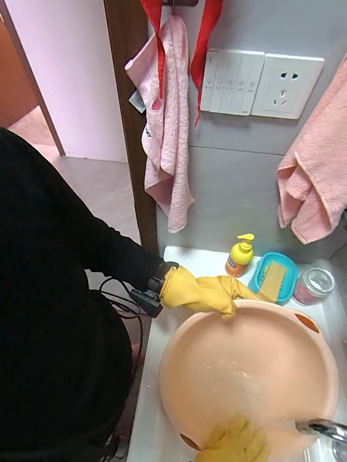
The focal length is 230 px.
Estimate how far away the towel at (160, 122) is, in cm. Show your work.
Endpoints: (168, 17), (175, 233)
Real span: about 41.4 cm
Span in the image = sqrt((175 - 168)^2 + (233 - 17)^2) = 216 px
Distance from the camera = focal length * real span / span in the image = 230 * 41.4 / 216 = 44.1 cm
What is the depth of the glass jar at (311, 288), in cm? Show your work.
Endpoints: (294, 286), (334, 286)
Real span: about 11.0 cm
Span in the image = 334 - 294 = 40 px
Distance from the camera = focal length * real span / span in the image = 230 * 11.0 / 40 = 63.2 cm
